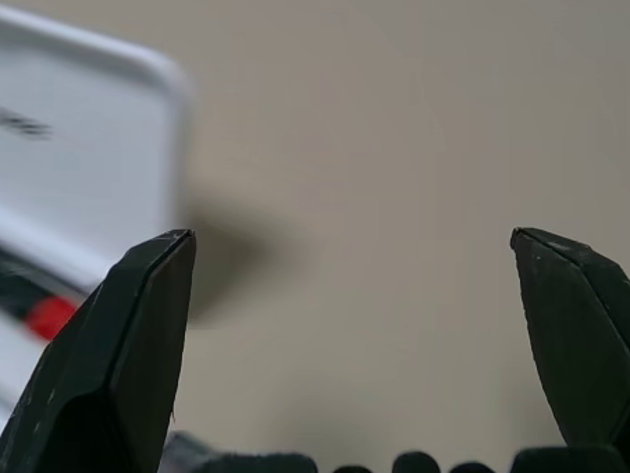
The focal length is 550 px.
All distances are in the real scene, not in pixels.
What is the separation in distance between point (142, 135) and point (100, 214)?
0.133ft

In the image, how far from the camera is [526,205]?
24.7 centimetres

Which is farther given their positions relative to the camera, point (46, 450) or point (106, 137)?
point (106, 137)

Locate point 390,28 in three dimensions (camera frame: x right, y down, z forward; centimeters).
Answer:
(5.1, -14.1, 36.8)

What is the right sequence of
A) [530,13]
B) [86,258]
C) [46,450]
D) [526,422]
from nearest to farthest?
[46,450] < [526,422] < [86,258] < [530,13]

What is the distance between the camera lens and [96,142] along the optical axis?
19.3 cm

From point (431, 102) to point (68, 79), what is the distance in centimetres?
19.2

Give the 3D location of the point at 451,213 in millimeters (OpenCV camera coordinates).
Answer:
(60, -10, 243)

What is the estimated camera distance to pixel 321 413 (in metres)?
0.181

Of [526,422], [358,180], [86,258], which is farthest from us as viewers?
[358,180]

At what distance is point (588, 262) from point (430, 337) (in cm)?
11.0

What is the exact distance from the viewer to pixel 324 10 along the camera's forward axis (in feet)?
1.276

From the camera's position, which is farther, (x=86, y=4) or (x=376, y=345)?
(x=86, y=4)

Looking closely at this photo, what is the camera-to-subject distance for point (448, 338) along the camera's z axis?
200 mm

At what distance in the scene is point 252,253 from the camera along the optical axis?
23.0 centimetres

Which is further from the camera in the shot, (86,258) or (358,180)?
(358,180)

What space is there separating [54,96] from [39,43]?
0.019 metres

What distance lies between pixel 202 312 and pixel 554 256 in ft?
0.462

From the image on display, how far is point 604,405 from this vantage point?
83mm

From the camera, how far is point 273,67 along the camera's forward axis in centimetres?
33.4

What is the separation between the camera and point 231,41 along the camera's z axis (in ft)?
1.175

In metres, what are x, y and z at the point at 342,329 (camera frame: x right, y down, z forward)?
(0.010, 0.034, 0.204)

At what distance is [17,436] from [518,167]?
0.246 metres
